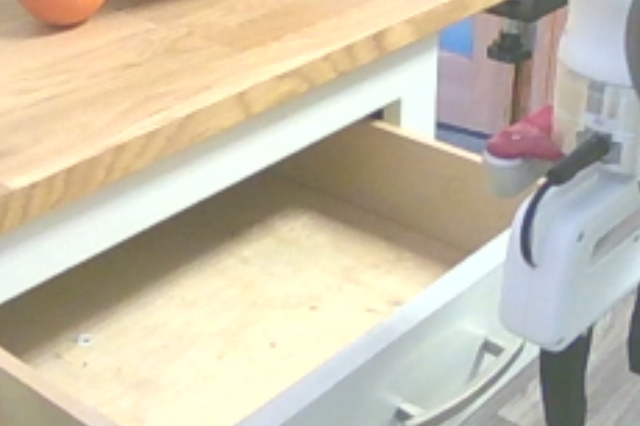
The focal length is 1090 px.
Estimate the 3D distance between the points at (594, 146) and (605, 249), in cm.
5.3
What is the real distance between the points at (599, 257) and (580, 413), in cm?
10.6
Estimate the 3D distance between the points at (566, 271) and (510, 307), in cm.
3.7
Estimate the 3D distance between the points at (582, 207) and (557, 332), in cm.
6.3
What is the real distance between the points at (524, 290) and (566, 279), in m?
0.022
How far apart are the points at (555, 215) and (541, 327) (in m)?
0.056
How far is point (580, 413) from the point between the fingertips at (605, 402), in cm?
6.0
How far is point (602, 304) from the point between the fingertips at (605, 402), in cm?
11.7
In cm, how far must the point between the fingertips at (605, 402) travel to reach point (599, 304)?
12.0
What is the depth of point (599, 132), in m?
0.536
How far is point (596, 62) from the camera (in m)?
0.525
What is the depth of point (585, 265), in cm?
53.2
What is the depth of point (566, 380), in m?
0.592
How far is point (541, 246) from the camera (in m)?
0.520
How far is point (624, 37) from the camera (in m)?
0.514
